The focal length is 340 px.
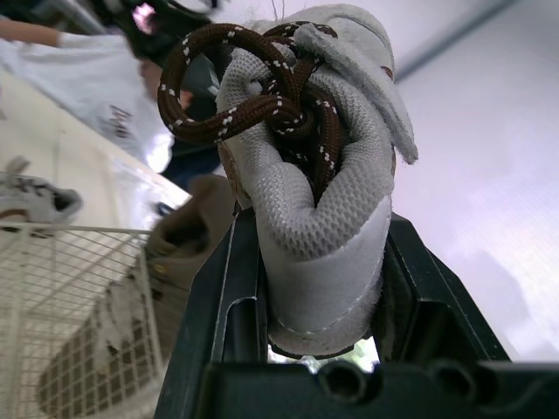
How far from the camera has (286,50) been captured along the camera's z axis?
0.071m

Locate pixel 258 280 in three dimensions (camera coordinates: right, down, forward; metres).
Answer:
(-0.004, 0.014, 0.065)

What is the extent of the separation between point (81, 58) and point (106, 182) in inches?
20.60

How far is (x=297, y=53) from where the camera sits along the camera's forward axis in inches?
2.86

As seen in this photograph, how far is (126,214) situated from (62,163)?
0.406 feet

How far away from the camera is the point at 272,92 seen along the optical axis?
0.070 m

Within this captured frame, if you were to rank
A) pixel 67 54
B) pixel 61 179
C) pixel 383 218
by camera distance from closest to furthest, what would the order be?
pixel 383 218
pixel 61 179
pixel 67 54

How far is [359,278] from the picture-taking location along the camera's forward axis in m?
0.064

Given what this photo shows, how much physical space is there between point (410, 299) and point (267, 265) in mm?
27

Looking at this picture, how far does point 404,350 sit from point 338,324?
13mm

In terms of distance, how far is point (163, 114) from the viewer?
0.210ft

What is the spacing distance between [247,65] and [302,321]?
53mm

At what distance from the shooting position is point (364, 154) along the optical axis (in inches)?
2.52

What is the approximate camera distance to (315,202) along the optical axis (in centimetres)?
6.7

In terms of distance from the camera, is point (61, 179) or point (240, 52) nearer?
point (240, 52)

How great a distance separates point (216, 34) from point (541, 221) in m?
0.937

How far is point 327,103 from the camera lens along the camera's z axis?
0.069 metres

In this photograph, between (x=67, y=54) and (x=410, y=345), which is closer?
(x=410, y=345)

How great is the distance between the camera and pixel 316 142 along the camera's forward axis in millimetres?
70

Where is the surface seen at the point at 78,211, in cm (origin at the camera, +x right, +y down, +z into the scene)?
(-29.3, 0.5, 49.9)

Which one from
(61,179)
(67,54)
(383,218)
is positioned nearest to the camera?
(383,218)

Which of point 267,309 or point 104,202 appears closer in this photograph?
point 267,309

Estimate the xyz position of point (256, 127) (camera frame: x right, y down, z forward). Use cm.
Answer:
(-0.5, -1.7, 7.0)
